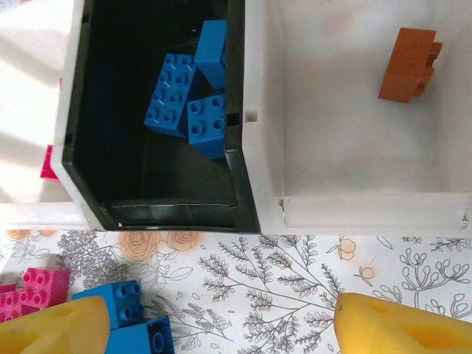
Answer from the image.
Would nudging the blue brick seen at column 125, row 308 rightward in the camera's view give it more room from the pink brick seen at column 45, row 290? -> Yes
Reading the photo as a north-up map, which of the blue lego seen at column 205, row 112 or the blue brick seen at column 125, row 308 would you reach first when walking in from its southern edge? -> The blue brick
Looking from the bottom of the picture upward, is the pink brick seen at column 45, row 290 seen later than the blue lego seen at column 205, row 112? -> No
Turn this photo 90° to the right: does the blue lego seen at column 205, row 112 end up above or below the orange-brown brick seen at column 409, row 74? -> Above
